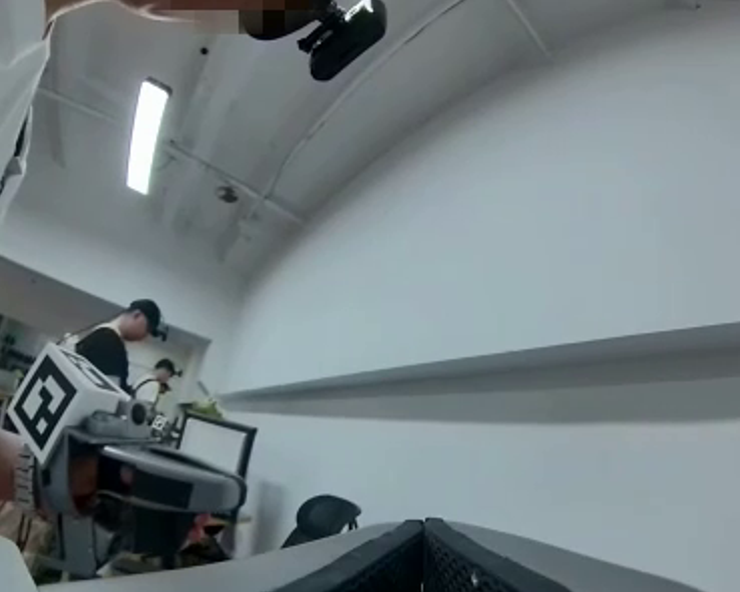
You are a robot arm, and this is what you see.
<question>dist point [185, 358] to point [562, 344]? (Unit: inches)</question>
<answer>Roughly 185.7 inches in a straight line.</answer>
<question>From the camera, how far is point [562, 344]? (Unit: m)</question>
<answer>About 0.598 metres from the camera.</answer>
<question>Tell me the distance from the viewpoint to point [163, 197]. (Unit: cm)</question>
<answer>325.6 centimetres or so.</answer>
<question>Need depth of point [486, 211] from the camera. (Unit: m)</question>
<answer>1.036 metres.</answer>
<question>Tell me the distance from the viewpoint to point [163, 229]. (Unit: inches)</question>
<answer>The depth is 143.4 inches.</answer>
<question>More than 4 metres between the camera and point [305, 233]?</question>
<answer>No.</answer>
